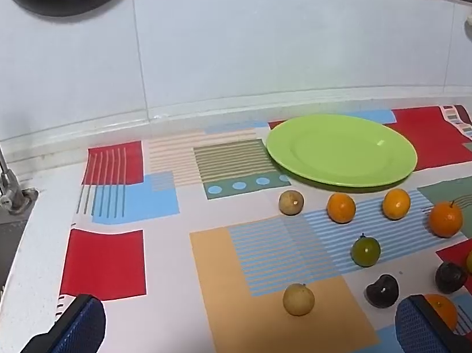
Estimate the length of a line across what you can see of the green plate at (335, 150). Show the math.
Actual size ≈ 21.9 cm
Edge pixels: (266, 141), (417, 159)
Apparent size = √((417 − 266)² + (159 − 141)²) = 152 px
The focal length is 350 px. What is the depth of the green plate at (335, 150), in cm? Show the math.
Distance from the camera = focal length × actual size ÷ apparent size = 350 × 21.9 ÷ 152 = 50.4 cm
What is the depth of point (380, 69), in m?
0.584
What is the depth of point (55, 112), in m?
0.480
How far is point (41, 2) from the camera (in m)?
0.361
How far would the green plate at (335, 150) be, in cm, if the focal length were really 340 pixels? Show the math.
Distance from the camera = focal length × actual size ÷ apparent size = 340 × 21.9 ÷ 152 = 49.0 cm
